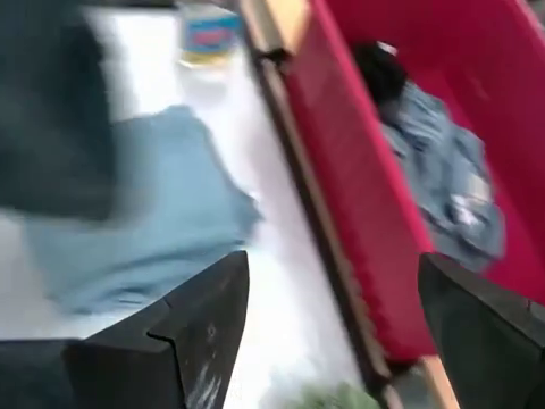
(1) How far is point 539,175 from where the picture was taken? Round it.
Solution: Around 64 cm
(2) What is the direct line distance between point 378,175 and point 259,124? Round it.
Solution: Around 28 cm
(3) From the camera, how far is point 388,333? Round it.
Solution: Around 52 cm
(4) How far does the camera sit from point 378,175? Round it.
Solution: Around 46 cm
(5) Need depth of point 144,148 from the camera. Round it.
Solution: Around 51 cm
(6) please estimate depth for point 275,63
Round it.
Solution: Around 71 cm
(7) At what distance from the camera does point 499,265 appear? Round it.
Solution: Around 63 cm
